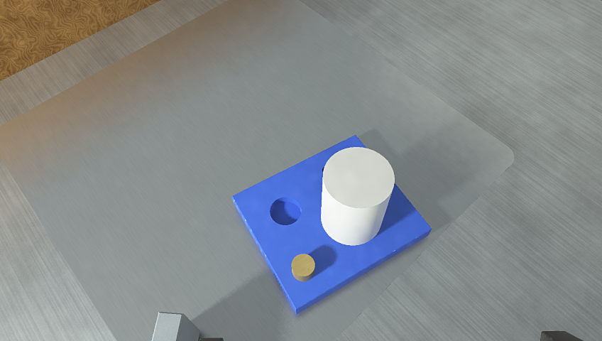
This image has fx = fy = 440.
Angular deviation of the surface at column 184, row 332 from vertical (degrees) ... 0 deg
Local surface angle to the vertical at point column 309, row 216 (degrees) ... 90 deg
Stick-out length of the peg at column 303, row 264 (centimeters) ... 1.1 cm
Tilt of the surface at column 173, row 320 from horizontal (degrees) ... 0 deg
